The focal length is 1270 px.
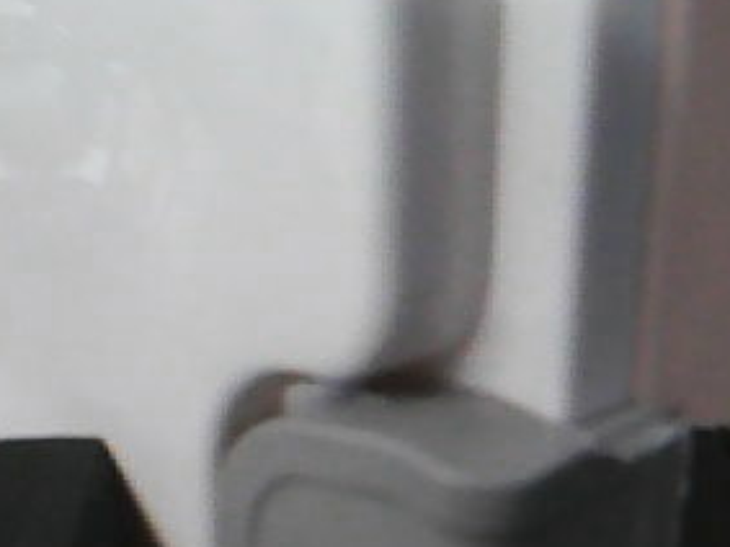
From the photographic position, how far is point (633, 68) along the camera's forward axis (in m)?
0.087

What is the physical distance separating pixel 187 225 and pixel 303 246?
1.4 cm

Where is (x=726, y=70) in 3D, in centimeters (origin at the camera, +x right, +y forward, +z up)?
(2.6, 9.3, 1.5)

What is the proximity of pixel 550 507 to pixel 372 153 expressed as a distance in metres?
0.027

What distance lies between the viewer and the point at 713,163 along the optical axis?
0.096 metres

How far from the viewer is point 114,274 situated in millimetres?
112

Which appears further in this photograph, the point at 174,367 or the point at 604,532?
the point at 174,367

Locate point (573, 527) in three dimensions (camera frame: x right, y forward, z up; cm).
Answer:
(1.4, 8.8, -1.7)

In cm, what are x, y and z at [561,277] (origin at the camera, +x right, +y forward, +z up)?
(1.4, 9.2, 0.0)

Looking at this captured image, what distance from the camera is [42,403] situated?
0.406 ft

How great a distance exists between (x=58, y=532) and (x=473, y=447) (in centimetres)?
3.3

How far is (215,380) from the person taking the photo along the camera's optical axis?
109 mm

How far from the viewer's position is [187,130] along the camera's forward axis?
0.102 m

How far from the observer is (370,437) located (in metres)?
0.091

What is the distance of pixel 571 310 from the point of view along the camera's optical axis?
0.093 meters

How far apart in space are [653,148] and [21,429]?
0.072 meters

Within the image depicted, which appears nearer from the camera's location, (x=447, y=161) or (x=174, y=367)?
(x=447, y=161)

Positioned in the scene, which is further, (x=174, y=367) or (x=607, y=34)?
(x=174, y=367)

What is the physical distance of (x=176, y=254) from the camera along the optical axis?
0.108m
